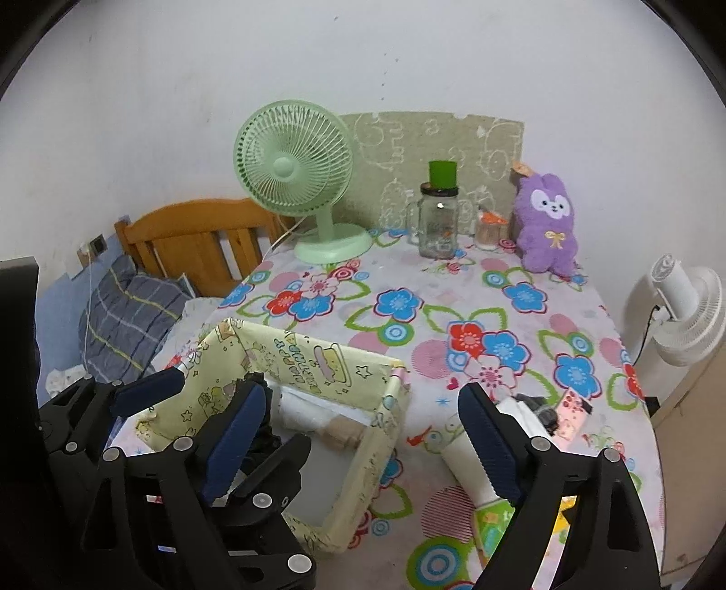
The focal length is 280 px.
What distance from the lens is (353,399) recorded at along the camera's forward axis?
259mm

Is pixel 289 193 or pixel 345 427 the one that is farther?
pixel 289 193

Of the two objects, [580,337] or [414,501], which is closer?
[414,501]

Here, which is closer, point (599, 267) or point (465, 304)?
point (465, 304)

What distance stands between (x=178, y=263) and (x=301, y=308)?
0.776 m

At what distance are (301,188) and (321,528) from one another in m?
0.447

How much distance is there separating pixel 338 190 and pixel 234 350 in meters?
0.309

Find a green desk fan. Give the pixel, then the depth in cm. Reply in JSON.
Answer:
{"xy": [295, 177], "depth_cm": 40.4}

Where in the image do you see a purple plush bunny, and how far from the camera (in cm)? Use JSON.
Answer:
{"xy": [549, 223], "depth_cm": 42.3}

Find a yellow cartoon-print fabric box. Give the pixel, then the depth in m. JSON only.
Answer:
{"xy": [318, 359], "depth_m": 0.247}

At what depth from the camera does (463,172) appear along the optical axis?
0.527 meters

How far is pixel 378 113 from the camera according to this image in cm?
49.2

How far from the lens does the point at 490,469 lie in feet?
0.262

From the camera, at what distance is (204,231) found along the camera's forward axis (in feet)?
2.529

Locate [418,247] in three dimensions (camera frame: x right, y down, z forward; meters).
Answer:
(0.121, -0.135, 0.573)

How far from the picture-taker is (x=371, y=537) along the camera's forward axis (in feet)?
0.596

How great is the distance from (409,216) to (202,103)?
67.4cm

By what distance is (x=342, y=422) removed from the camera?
0.251m

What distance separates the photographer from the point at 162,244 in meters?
0.867

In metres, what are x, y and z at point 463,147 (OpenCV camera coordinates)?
(0.219, -0.347, 0.492)
